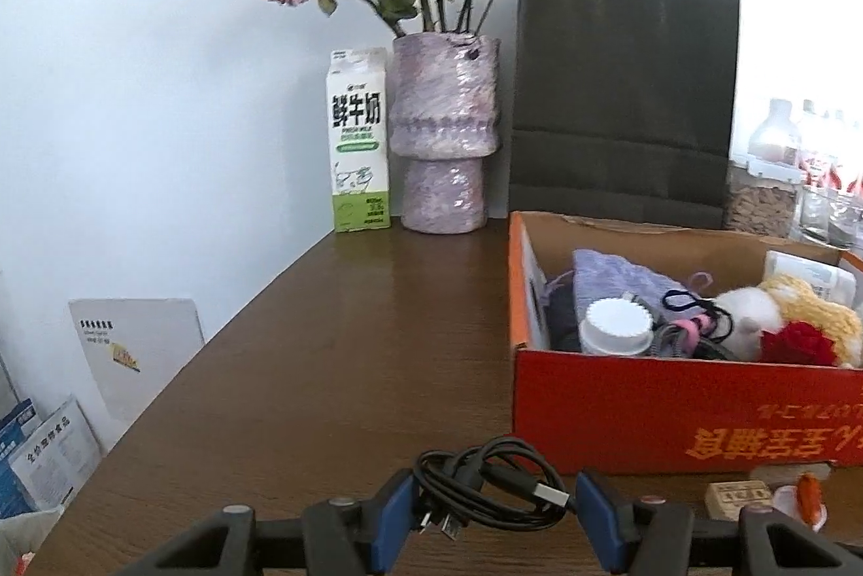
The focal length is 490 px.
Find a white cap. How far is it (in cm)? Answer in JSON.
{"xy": [618, 326], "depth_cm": 25.7}
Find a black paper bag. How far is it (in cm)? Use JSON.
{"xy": [625, 78], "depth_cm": 46.3}
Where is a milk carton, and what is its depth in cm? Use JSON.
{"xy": [356, 82], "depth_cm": 49.3}
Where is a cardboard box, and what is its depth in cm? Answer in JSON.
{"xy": [618, 415], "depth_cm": 21.2}
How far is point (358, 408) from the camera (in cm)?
28.1
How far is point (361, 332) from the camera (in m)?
0.362
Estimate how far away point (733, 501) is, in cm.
20.3
